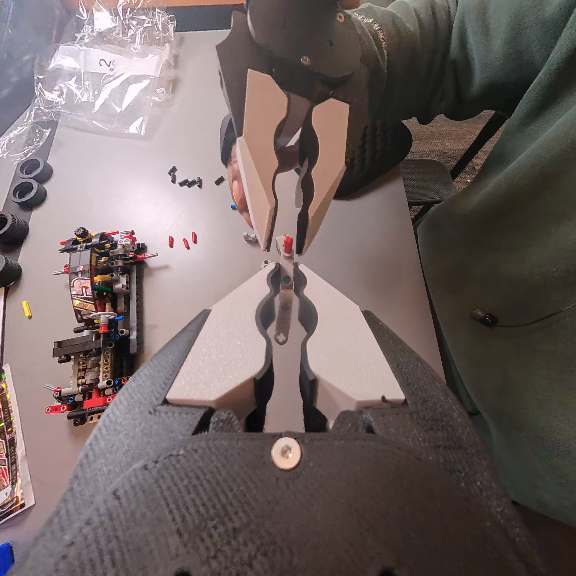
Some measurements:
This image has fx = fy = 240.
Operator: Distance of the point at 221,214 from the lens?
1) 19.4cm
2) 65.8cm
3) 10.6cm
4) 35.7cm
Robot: 4
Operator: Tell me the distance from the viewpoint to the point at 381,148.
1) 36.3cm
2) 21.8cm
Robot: 1
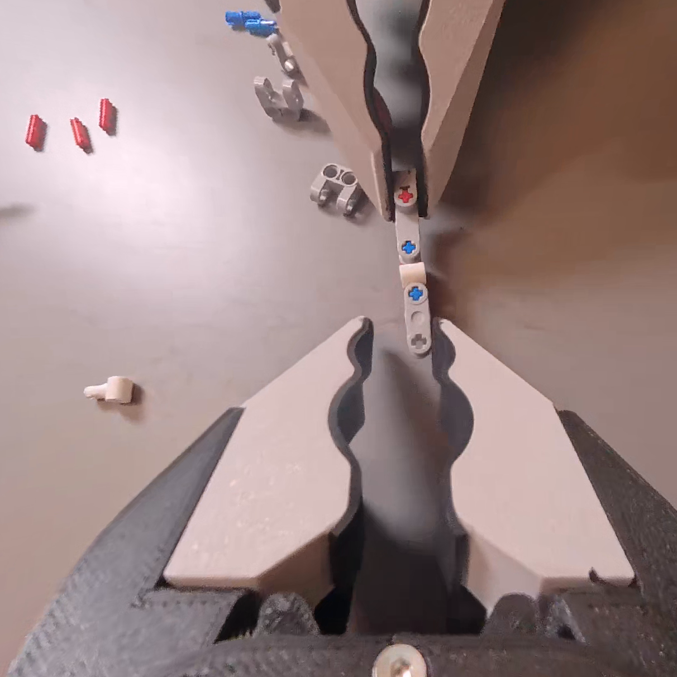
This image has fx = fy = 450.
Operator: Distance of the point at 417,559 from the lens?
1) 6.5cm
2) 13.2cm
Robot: 2
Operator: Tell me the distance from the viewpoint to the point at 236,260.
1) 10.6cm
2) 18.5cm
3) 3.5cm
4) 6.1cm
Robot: 2
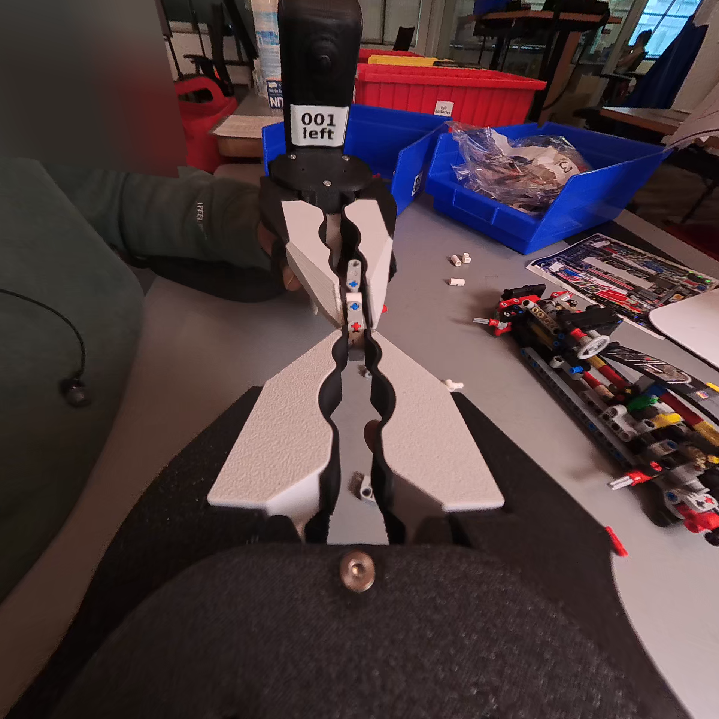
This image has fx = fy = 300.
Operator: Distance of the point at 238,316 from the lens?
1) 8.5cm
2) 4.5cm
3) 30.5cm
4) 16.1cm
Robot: 3
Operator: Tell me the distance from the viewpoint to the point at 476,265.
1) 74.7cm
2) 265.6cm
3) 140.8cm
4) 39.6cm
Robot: 4
